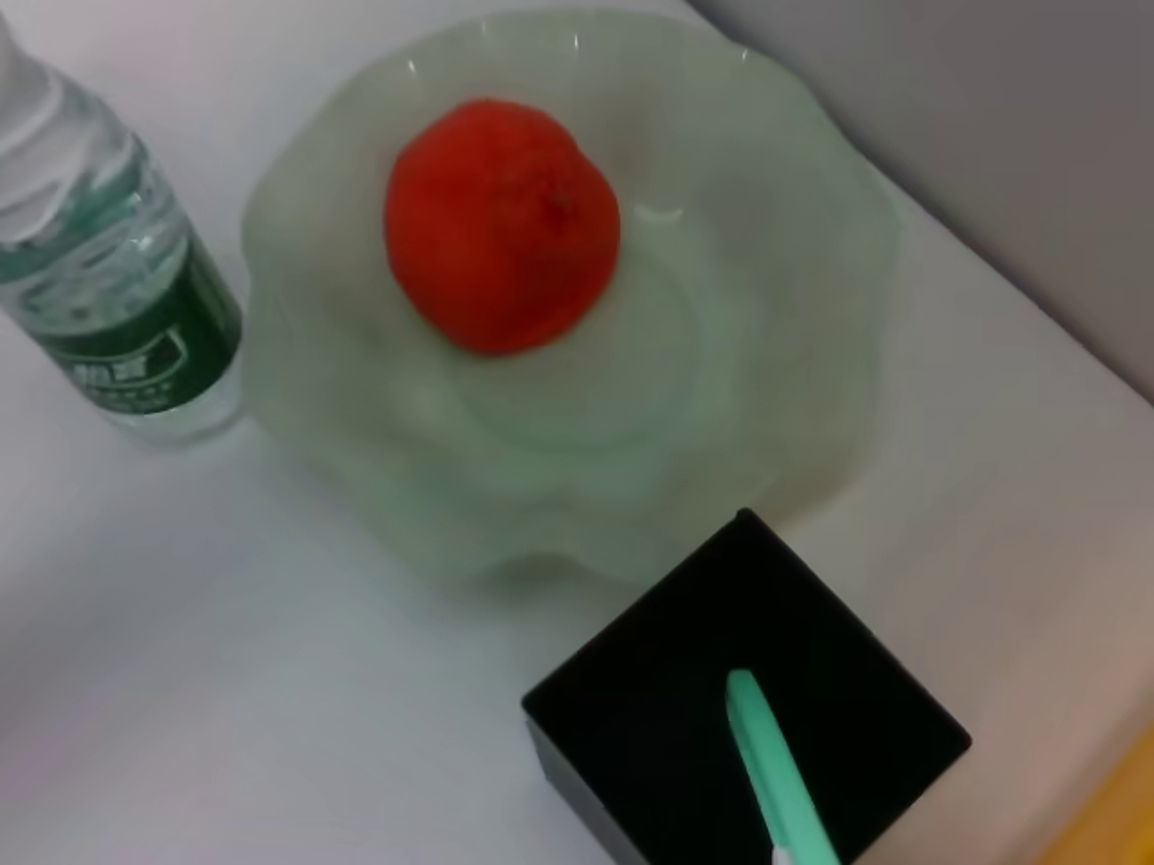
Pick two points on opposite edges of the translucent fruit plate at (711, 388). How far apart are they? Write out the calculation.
True size ≈ 21.2 cm
Edge pixels: (255, 289), (883, 301)
Size in the image = √((883 - 255)² + (301 - 289)²) = 628 px
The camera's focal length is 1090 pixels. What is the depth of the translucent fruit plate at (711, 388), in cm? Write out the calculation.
Distance from the camera = focal length × true size / size in the image = 1090 × 21.2 / 628 = 36.8 cm
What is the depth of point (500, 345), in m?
0.39
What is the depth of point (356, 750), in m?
0.35
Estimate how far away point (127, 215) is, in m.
0.30
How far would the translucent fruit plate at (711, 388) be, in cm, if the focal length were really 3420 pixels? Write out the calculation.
Distance from the camera = focal length × true size / size in the image = 3420 × 21.2 / 628 = 115.5 cm
